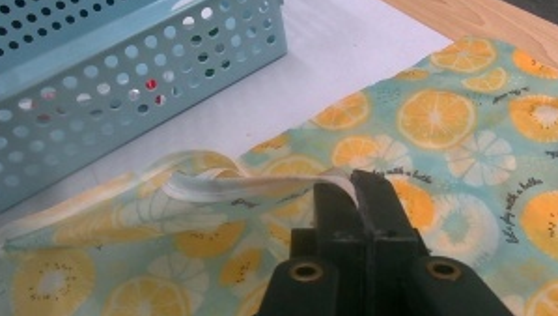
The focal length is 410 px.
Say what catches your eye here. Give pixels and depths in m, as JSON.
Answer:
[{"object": "fruit-print bag", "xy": [517, 172], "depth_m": 0.235}]

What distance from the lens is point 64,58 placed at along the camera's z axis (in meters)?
0.437

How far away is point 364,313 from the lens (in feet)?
0.262

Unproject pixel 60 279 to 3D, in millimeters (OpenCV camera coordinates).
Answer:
(-123, 69, 236)

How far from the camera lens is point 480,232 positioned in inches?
8.67

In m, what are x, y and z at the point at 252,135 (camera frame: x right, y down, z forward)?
(-0.019, -0.017, 0.316)

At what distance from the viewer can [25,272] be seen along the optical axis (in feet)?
0.774

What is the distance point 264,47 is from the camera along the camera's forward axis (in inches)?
13.68

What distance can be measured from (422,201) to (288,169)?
9.1 centimetres

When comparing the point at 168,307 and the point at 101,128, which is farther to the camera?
the point at 101,128

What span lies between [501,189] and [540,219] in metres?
0.027

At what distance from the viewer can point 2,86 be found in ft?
1.391

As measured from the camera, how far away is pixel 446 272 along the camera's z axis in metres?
0.070

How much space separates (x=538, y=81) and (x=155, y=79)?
0.278 m

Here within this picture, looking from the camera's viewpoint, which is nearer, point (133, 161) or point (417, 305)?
point (417, 305)

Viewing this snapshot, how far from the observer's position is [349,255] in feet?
0.262

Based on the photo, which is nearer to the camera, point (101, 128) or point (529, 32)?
point (101, 128)

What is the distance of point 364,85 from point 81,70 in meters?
0.203
